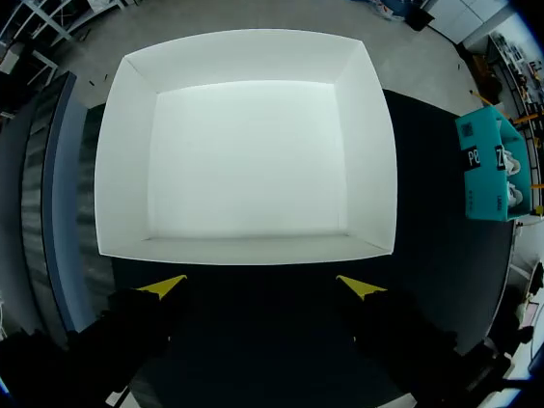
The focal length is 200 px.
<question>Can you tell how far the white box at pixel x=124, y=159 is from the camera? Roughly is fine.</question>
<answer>around 0.25m</answer>
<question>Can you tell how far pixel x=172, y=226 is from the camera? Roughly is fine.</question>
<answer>around 0.34m</answer>
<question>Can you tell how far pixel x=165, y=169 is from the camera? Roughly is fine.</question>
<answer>around 0.33m</answer>
